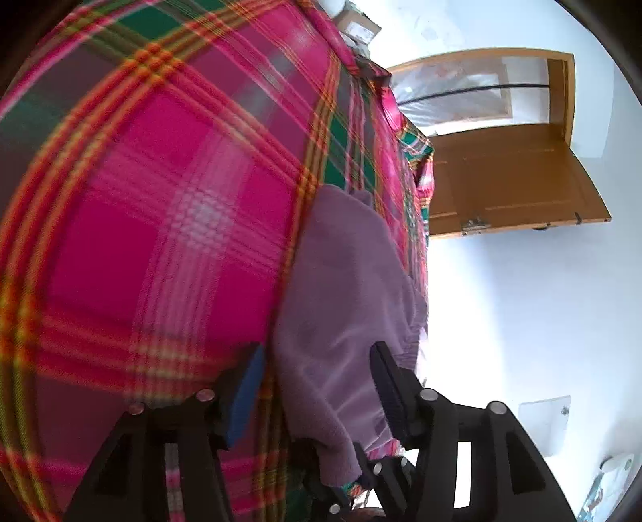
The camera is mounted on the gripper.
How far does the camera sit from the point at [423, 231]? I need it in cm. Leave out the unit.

61.4

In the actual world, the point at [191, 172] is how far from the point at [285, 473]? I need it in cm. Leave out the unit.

18.6

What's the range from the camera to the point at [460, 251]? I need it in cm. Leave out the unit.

144.4

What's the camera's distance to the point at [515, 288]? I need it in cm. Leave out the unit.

117.1

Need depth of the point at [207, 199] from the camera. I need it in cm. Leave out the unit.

10.7

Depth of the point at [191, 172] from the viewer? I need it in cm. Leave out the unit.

9.8

